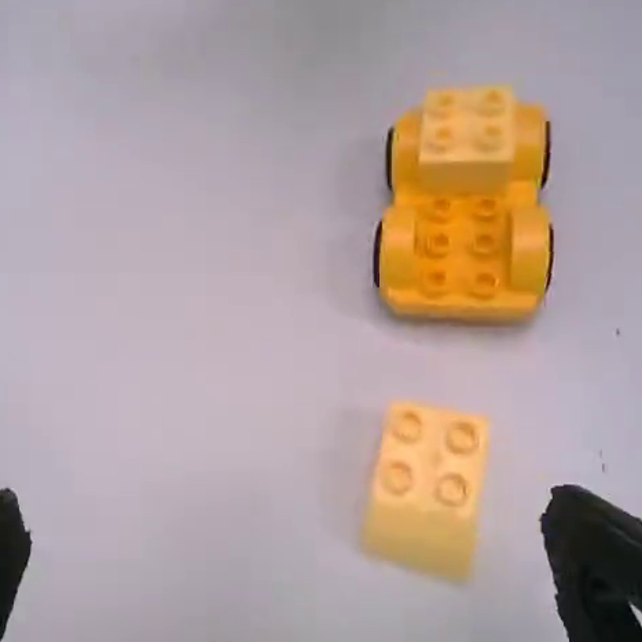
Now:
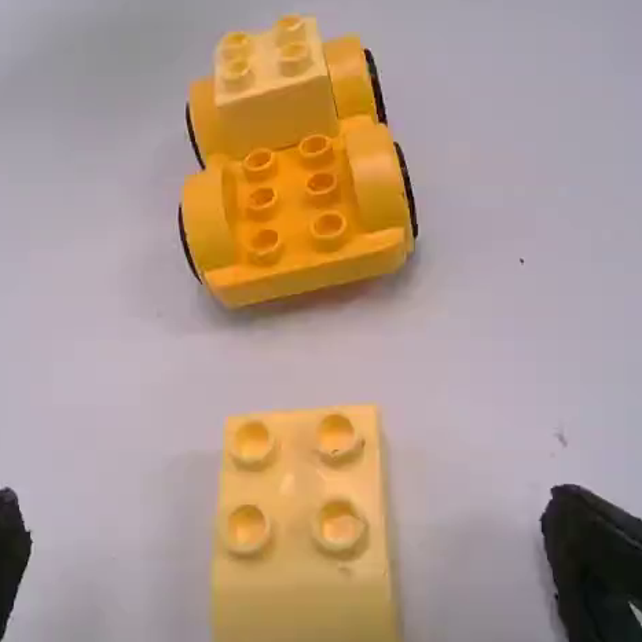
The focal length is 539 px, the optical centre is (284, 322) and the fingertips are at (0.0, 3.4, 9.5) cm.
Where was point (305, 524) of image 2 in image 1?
[433, 482]
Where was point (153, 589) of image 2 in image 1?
[319, 486]
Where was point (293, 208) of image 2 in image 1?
[460, 255]
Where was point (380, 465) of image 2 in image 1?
[485, 460]
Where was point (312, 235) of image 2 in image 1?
[472, 287]
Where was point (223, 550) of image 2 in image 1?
[381, 484]
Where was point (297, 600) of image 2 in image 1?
[421, 522]
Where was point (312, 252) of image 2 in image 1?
[468, 295]
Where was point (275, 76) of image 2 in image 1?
[471, 148]
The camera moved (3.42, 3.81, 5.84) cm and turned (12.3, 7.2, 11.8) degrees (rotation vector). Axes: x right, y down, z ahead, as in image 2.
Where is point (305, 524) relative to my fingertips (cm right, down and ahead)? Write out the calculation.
In image 1: (433, 482)
Lens distortion: small
With the camera's turn undone = (433, 482) rotated by (-12.3, -7.2, -11.8) degrees = (415, 580)
Disparity in x = 415 − 305 = 110 px
Pixels from centre = 415 − 284 = 131 px
Depth = (focal length × move right − pixels from centre × move ahead) ÷ disparity = (539 × 3.42 − 131 × 5.84) ÷ 110 = (1843.38 − 765.04) ÷ 110 = 1078.34 ÷ 110 = 9.8 cm
Right of the camera = (x − centre x) × depth ÷ focal length = (305 − 284) × 9.8 ÷ 539 = 0.4 cm
Down from the camera = (y − centre y) × depth ÷ focal length = (524 − 322) × 9.8 ÷ 539 = 3.7 cm
From the fingertips = (right, down, depth) − fingertips = (0.4, 3.7, 9.8) − (0.0, 3.4, 9.5) = (0.4, 0.3, 0.3) cm
If I closed now, would that point be between the fingertips? yes
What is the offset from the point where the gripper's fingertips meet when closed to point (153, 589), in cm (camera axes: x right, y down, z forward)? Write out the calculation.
In image 1: (319, 486)
Lens distortion: small
With the camera's turn undone = (319, 486) rotated by (-12.3, -7.2, -11.8) degrees = (300, 617)
Disparity in x = 300 − 153 = 147 px
Pixels from centre = 300 − 284 = 16 px
Depth = (focal length × move right − pixels from centre × move ahead) ÷ disparity = (539 × 3.42 − 16 × 5.84) ÷ 147 = (1843.38 − 93.44) ÷ 147 = 1749.94 ÷ 147 = 11.9 cm
Right of the camera = (x − centre x) × depth ÷ focal length = (153 − 284) × 11.9 ÷ 539 = -2.9 cm
Down from the camera = (y − centre y) × depth ÷ focal length = (589 − 322) × 11.9 ÷ 539 = 5.9 cm
From the fingertips = (right, down, depth) − fingertips = (-2.9, 5.9, 11.9) − (0.0, 3.4, 9.5) = (-2.9, 2.5, 2.4) cm
If I closed now, would that point be between the fingertips? no
